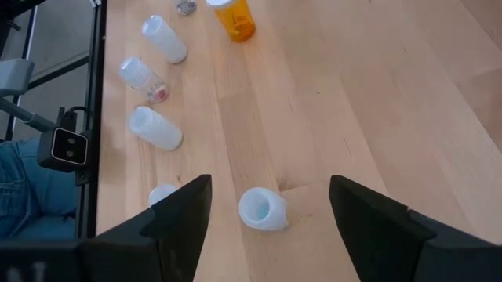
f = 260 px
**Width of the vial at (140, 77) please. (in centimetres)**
~2.9 cm

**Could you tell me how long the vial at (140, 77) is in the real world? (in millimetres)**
~67 mm

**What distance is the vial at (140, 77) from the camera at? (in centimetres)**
~30.6 cm

